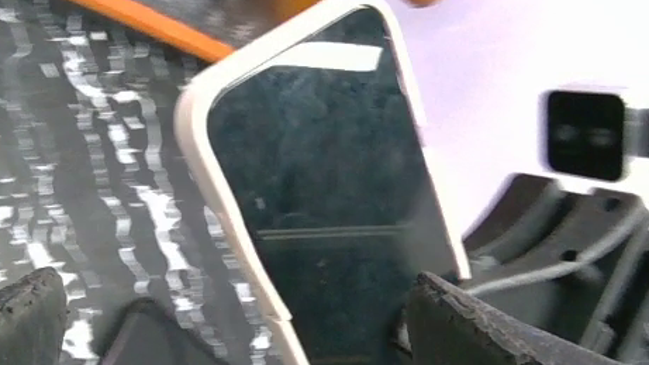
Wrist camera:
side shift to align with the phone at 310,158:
Right: 2.1 centimeters
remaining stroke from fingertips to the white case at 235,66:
4.3 centimeters
